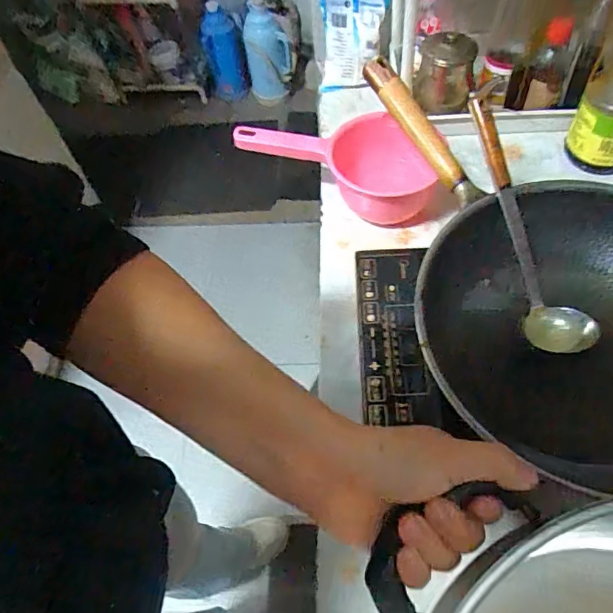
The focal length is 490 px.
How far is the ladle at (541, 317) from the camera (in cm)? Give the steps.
Opposite edges: (469, 99), (589, 347)
Real size ≈ 29.9 cm
Size in pixels = √((589 − 469)² + (347 − 99)²) = 276 px
Depth = focal length × real size ÷ size in pixels = 490 × 29.9 ÷ 276 = 53.1 cm
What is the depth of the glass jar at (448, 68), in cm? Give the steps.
Opposite edges: (444, 31), (444, 114)
Real size ≈ 12.9 cm
Size in pixels = 114 − 31 = 83 px
Depth = focal length × real size ÷ size in pixels = 490 × 12.9 ÷ 83 = 76.2 cm
